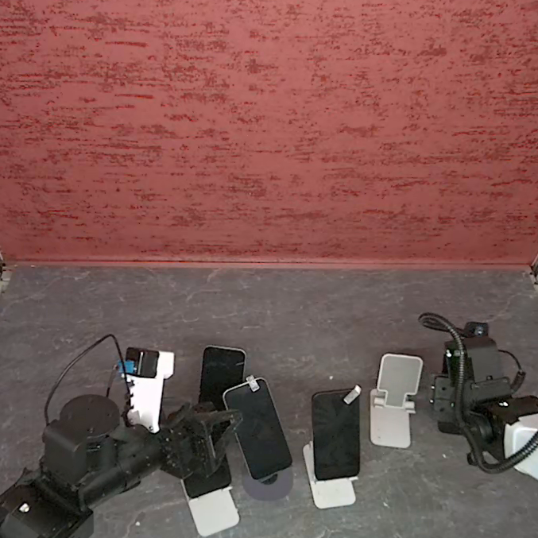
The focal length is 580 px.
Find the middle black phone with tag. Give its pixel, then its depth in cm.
(334, 416), 88.7 cm
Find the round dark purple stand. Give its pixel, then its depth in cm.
(273, 487), 92.6 cm
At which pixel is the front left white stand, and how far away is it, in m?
(213, 511), 0.891 m
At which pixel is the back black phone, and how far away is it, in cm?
(220, 367), 94.5 cm
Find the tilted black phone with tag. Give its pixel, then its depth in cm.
(255, 414), 85.2 cm
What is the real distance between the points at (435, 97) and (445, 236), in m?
0.324
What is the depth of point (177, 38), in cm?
88.0
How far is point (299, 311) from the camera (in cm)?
116.3
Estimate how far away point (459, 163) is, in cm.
106.6
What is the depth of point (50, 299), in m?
1.177
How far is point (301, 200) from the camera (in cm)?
112.1
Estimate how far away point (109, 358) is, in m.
1.088
